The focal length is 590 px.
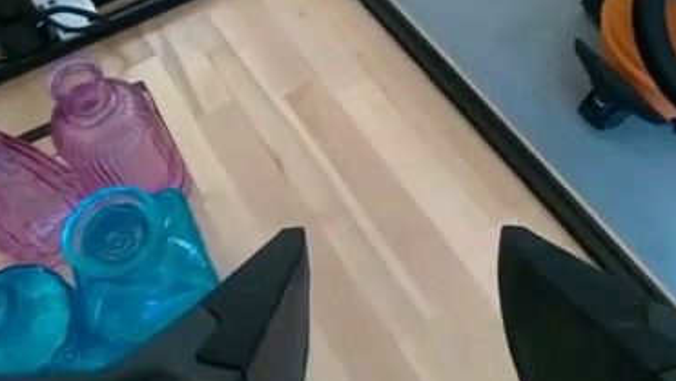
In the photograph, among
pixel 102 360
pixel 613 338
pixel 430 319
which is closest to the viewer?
pixel 613 338

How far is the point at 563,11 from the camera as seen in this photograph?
184.2cm

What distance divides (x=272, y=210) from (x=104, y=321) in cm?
29.0

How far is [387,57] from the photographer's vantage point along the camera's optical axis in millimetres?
662

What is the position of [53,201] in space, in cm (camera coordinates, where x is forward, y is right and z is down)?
(37.1, -17.8, 0.7)

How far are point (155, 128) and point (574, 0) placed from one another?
6.007 feet

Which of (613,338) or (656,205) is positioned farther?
(656,205)

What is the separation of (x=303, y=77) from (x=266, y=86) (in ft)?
0.136

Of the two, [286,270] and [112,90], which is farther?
[112,90]

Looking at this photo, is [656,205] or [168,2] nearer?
[168,2]

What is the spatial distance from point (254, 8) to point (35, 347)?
1.694 ft

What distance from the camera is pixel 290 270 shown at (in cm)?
8.8

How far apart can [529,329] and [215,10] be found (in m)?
0.685

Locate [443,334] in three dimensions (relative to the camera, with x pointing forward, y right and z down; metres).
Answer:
(0.514, 0.091, 0.123)

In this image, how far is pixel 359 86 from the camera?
2.111 ft

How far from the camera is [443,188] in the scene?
0.581 meters

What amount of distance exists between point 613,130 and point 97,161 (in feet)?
5.136

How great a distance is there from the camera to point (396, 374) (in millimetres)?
500

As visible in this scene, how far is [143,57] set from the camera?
0.677 meters

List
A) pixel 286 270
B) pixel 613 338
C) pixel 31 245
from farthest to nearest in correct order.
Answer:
pixel 31 245 > pixel 286 270 > pixel 613 338

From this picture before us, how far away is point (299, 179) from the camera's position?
591 mm

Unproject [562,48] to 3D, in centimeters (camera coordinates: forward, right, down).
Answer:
(176.9, 68.0, -43.2)

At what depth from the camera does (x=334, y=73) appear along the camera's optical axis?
2.147 feet
